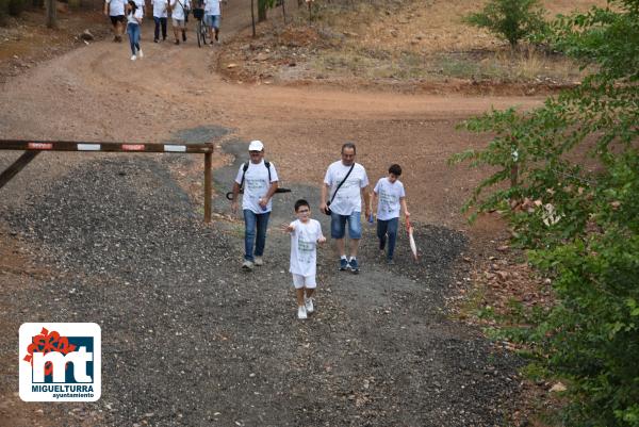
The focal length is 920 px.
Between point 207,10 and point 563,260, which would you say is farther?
point 207,10

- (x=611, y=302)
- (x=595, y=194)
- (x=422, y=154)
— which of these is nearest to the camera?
(x=611, y=302)

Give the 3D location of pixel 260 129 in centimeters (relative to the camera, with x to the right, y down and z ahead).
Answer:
(-125, -178, 1944)

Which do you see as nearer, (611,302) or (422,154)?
(611,302)

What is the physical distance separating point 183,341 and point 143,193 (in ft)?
17.1

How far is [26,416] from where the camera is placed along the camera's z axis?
8.17 meters

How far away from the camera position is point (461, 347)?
10898mm

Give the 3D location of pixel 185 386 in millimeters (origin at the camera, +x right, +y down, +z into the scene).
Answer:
(-1326, 1712, 9117)

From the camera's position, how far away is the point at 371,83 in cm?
2242

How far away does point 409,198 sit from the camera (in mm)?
16906

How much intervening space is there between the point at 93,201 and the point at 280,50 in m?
11.7

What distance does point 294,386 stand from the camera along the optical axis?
9.43 m

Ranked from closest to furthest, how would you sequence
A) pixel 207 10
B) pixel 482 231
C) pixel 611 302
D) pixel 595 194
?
1. pixel 611 302
2. pixel 595 194
3. pixel 482 231
4. pixel 207 10

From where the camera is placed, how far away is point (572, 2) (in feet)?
103

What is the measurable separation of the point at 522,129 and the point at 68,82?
14233 mm

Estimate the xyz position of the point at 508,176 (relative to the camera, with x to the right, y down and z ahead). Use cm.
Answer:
(194, -38, 944)

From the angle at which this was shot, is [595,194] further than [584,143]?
No

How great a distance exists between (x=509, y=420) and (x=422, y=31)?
20.1 metres

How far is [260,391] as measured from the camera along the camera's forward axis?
9.24m

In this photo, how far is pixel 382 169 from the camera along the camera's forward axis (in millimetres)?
17875

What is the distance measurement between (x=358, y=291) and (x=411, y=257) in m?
2.08

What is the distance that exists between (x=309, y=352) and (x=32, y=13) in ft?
66.6

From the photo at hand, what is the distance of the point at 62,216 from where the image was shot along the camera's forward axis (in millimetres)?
13086
